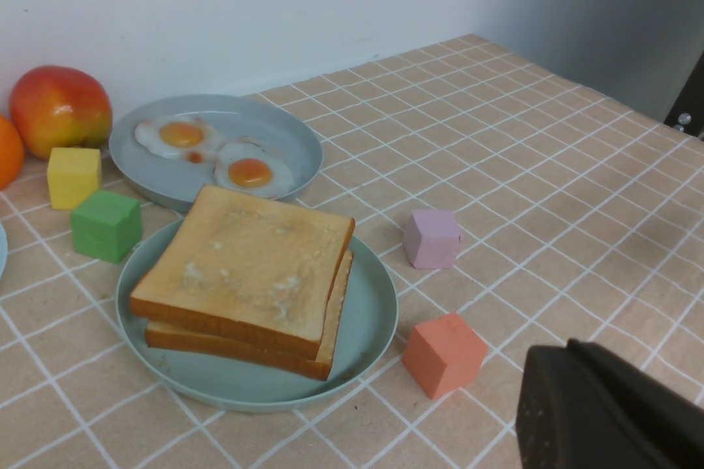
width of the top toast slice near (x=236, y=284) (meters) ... 0.110
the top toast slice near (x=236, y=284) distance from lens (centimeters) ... 36.8
